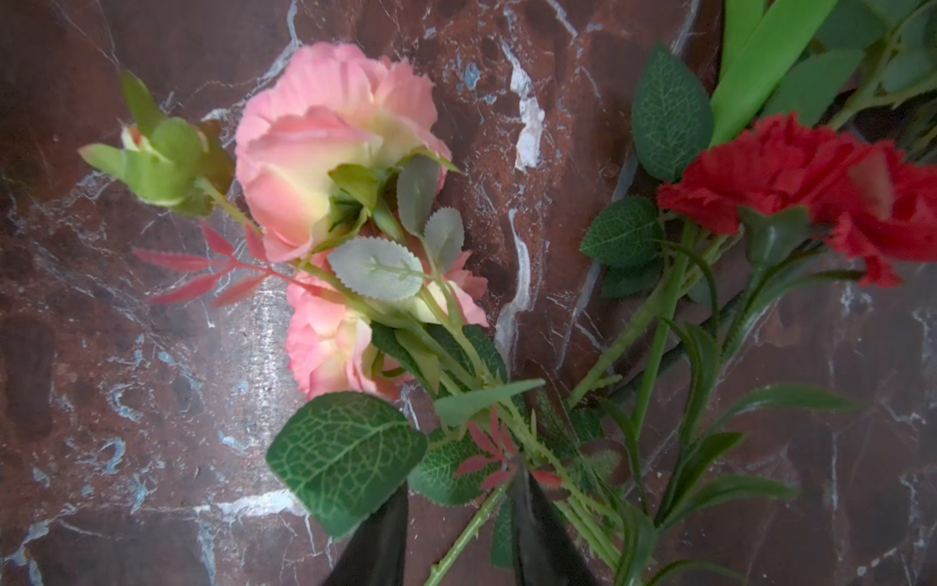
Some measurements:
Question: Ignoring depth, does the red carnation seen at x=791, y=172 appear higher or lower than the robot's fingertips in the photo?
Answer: higher

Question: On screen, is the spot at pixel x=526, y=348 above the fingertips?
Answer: yes

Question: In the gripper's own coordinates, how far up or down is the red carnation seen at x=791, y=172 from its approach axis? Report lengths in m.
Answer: up by 0.074

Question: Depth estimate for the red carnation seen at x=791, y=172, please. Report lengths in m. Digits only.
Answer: 0.100

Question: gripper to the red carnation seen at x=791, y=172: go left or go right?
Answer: right

